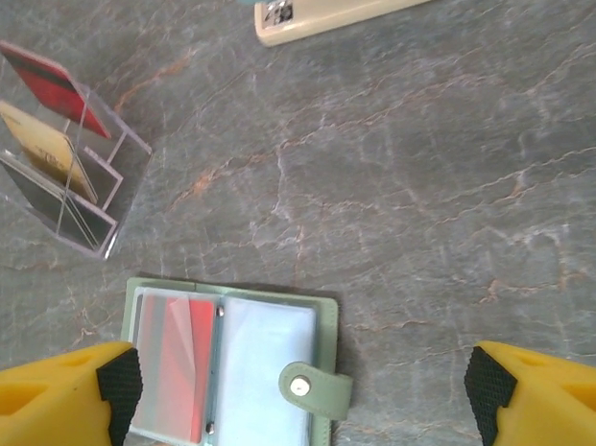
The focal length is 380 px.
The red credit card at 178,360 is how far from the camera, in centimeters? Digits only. 24.2
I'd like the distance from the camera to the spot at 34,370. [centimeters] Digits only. 7.4
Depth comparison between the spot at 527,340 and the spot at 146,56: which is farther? spot at 146,56
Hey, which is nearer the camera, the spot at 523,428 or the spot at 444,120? spot at 523,428
